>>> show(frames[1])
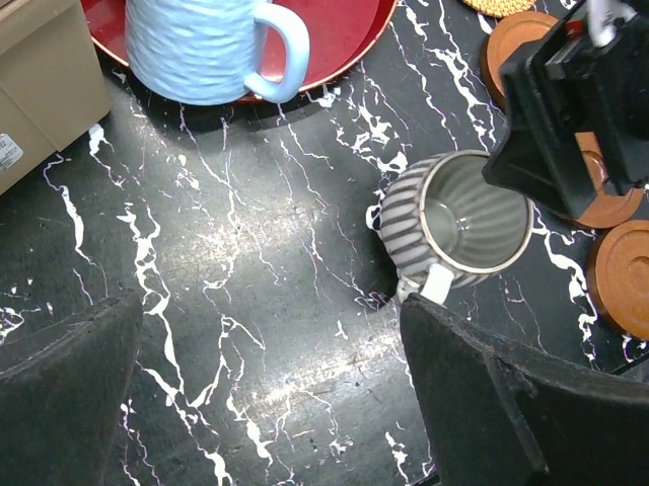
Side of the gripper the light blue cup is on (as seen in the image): left
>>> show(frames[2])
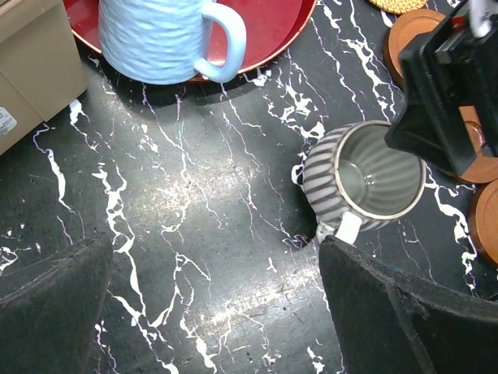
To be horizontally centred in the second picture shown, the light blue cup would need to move right.
